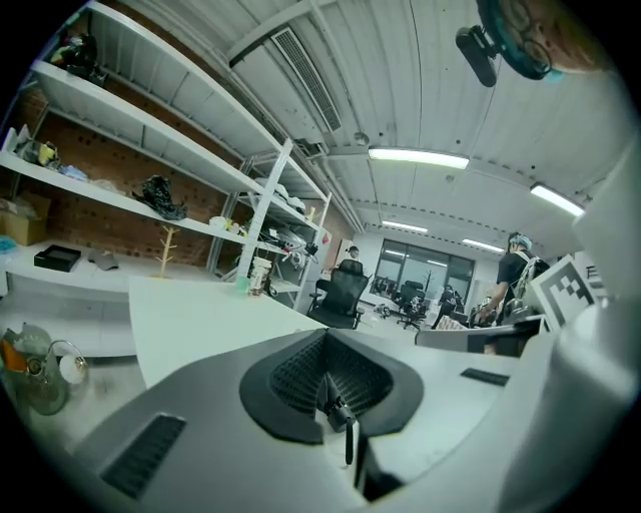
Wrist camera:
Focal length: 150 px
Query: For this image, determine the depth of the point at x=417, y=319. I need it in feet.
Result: 10.9
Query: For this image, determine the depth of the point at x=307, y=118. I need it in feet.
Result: 4.6
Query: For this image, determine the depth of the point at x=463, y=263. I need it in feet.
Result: 13.3
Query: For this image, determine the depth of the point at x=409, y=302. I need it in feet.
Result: 12.1
